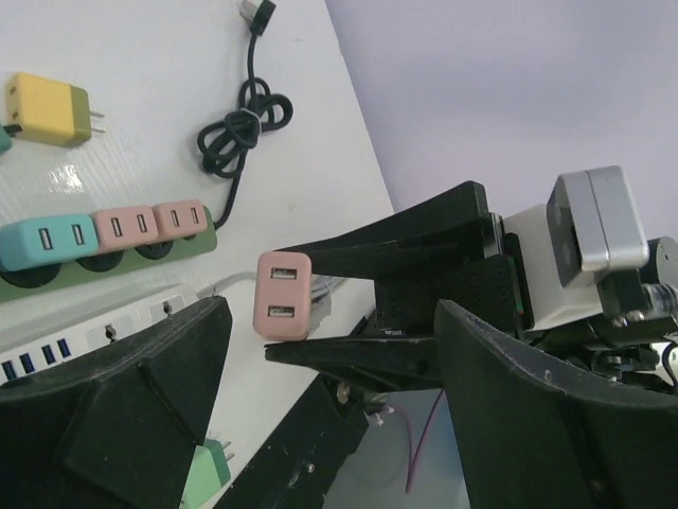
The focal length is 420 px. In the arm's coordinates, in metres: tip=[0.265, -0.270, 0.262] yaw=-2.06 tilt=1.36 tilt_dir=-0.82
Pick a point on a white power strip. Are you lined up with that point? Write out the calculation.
White power strip: at (81, 331)
Where the gripper would land if lowered vertically: (55, 334)
Offset right in the picture: about 0.015 m
Offset up in the picture: about 0.004 m
Picture right, in the arm's axes = (cos(yaw), sin(yaw)) = (cos(-2.06), sin(-2.06)) = (-0.470, -0.883)
Picture up, in the arm's axes = (-sin(yaw), cos(yaw)) = (0.883, -0.470)
Move = offset right * picture right + offset up * picture up = 0.015 * (-0.470, -0.883) + 0.004 * (0.883, -0.470) = (-0.004, -0.015) m
Target = tip + move = (0.265, -0.270) + (-0.004, -0.015) = (0.261, -0.285) m
Length of the move = sqrt((-0.004)^2 + (-0.015)^2) = 0.016 m
Lined up (within 0.02 m)? 0.016 < 0.02, so yes
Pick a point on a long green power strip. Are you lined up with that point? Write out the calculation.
Long green power strip: at (74, 275)
Where the gripper would land if lowered vertically: (55, 334)
Offset right in the picture: about 0.005 m
Offset up in the picture: about 0.041 m
Picture right, in the arm's axes = (cos(yaw), sin(yaw)) = (cos(-2.06), sin(-2.06)) = (-0.470, -0.883)
Picture up, in the arm's axes = (-sin(yaw), cos(yaw)) = (0.883, -0.470)
Move = offset right * picture right + offset up * picture up = 0.005 * (-0.470, -0.883) + 0.041 * (0.883, -0.470) = (0.034, -0.024) m
Target = tip + move = (0.265, -0.270) + (0.034, -0.024) = (0.299, -0.294) m
Length of the move = sqrt(0.034^2 + (-0.024)^2) = 0.042 m
Lined up (within 0.02 m)? 0.042 >= 0.02, so no
